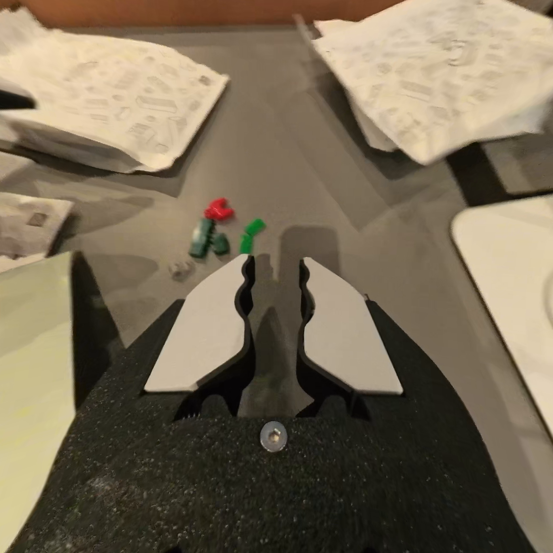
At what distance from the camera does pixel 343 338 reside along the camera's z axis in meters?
0.08

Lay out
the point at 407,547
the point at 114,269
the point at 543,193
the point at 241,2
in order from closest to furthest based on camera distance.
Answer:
1. the point at 407,547
2. the point at 114,269
3. the point at 543,193
4. the point at 241,2

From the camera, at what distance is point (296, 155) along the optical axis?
0.22 metres

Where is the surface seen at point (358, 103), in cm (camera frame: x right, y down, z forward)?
(6.7, -14.2, 19.1)

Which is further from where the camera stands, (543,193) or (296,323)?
(543,193)

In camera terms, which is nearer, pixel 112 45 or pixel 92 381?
pixel 92 381

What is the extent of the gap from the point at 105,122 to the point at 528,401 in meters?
0.38

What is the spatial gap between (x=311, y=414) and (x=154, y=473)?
13.1 cm

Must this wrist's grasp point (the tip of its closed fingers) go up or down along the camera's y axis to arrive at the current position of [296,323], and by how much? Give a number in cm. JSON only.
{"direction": "down", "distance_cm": 4.4}

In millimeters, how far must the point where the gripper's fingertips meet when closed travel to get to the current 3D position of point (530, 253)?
226

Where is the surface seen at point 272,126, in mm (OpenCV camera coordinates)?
(-4, -150, 232)

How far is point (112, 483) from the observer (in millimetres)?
43

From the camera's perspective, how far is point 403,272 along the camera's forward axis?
7.51 inches

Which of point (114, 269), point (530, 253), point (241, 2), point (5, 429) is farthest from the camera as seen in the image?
point (241, 2)

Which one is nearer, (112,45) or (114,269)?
(114,269)

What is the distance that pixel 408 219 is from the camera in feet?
0.68

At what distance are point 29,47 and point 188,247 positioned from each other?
0.916ft

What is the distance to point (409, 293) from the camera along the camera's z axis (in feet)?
0.61

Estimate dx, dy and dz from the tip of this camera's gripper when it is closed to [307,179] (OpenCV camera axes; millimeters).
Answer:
(29, -79, 71)

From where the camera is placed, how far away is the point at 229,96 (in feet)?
0.79

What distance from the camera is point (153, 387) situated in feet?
0.20

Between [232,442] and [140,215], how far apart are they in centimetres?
19.6

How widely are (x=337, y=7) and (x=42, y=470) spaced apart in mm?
480

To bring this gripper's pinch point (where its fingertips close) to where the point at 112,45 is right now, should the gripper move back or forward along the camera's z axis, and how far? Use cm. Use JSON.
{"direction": "forward", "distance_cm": 8.7}

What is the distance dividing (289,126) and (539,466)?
1.076 ft

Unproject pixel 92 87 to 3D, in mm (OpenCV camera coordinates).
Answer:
(-154, -158, 195)

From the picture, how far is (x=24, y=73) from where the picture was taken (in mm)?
207
